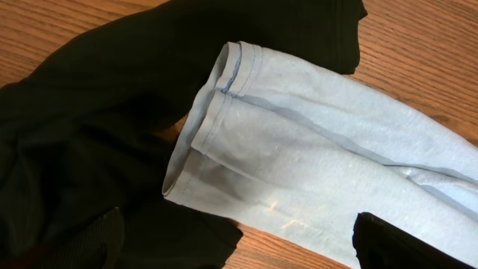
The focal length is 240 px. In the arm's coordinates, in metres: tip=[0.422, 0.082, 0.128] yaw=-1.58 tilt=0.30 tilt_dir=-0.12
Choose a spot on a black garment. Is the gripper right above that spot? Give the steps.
Black garment: at (110, 90)
Where the gripper would land: (234, 155)
Gap right in the picture ≈ -0.098 m
Gap up in the picture ≈ 0.051 m
Picture right, in the arm's axes = (cos(yaw), sin(yaw)) = (cos(-1.58), sin(-1.58)) = (-0.009, -1.000)
Picture up, in the arm's axes = (-sin(yaw), cos(yaw)) = (1.000, -0.009)
Move = gap right * picture right + gap up * picture up = -0.098 * (-0.009, -1.000) + 0.051 * (1.000, -0.009) = (0.052, 0.098) m
New position = tip + move = (0.422, 0.082) + (0.052, 0.098) = (0.474, 0.180) m
Distance to move = sqrt(0.052^2 + 0.098^2) = 0.111 m
Lined up (within 0.02 m)? 0.111 >= 0.02, so no
